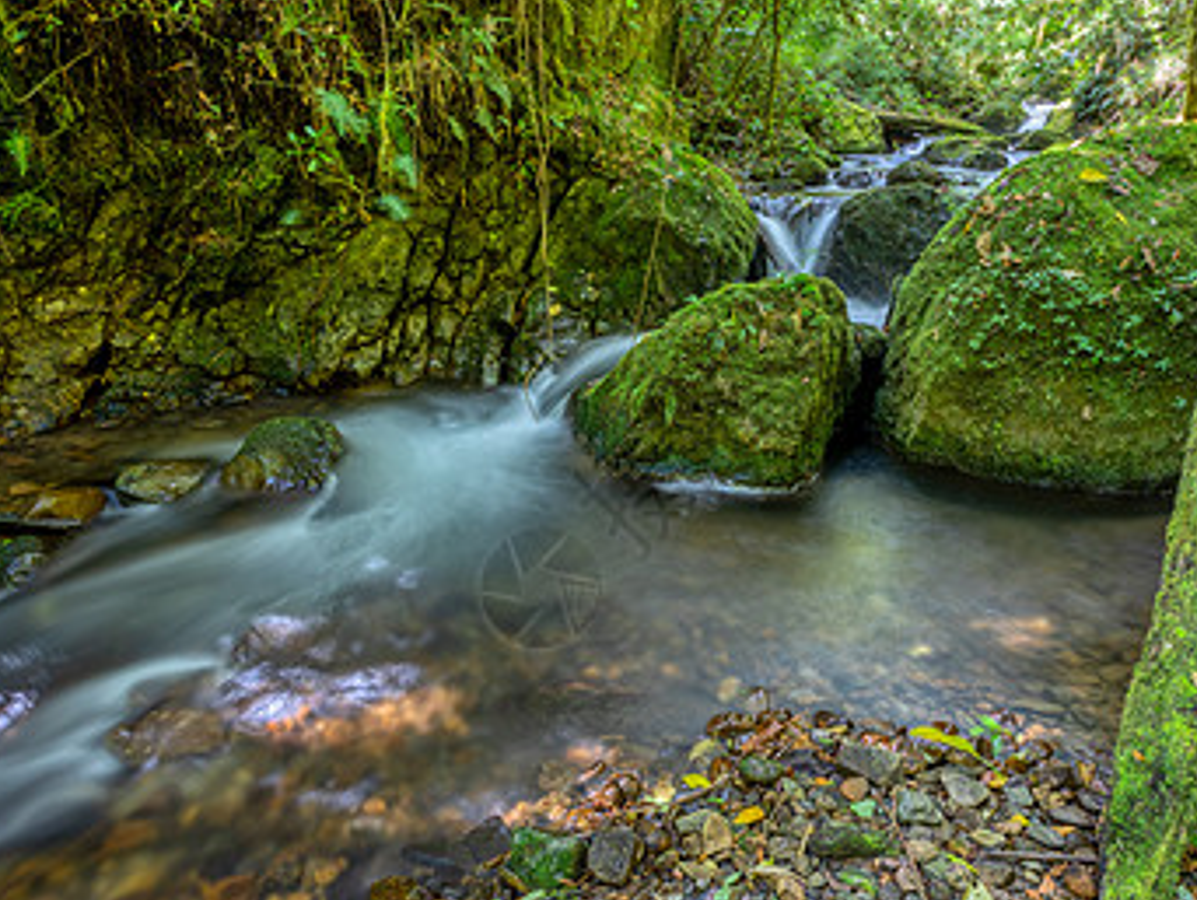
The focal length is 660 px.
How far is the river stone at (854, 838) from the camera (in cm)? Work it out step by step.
Edges: (808, 838), (892, 846)
Physical size ≈ 23.8 cm
Apparent size = √((892 − 808)² + (846 − 838)²) = 84 px
Depth = focal length × physical size ÷ apparent size = 660 × 23.8 ÷ 84 = 187.0 cm
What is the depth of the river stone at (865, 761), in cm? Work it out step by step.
Edges: (838, 748), (901, 774)
Physical size ≈ 22.5 cm
Apparent size = √((901 − 838)² + (774 − 748)²) = 68 px
Depth = focal length × physical size ÷ apparent size = 660 × 22.5 ÷ 68 = 218.4 cm
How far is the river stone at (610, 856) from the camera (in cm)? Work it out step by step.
Edges: (615, 826), (615, 886)
Physical size ≈ 17.3 cm
Apparent size = 886 − 826 = 60 px
Depth = focal length × physical size ÷ apparent size = 660 × 17.3 ÷ 60 = 190.3 cm
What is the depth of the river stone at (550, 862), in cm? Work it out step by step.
Edges: (505, 858), (584, 858)
Physical size ≈ 23.0 cm
Apparent size = 584 − 505 = 79 px
Depth = focal length × physical size ÷ apparent size = 660 × 23.0 ÷ 79 = 192.2 cm
